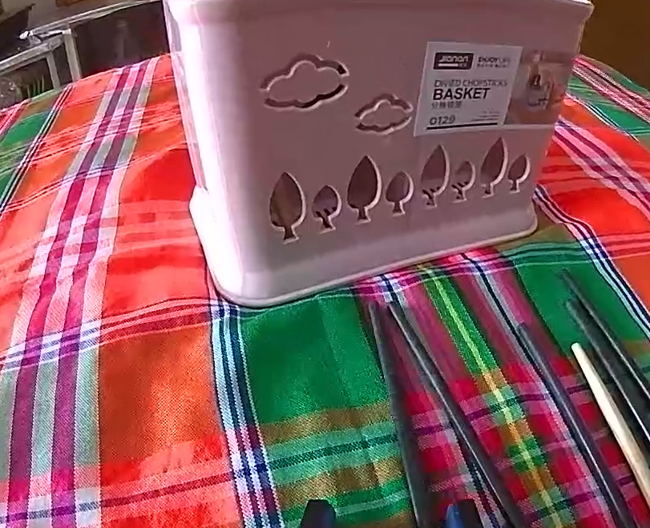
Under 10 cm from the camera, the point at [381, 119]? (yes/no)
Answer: no
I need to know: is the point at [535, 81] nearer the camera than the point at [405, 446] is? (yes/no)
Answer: no
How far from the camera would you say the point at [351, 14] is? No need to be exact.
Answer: 13 cm
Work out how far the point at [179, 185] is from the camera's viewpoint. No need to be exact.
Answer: 24 cm
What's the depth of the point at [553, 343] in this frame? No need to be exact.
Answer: 16 cm
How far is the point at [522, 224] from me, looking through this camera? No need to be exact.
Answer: 21 cm
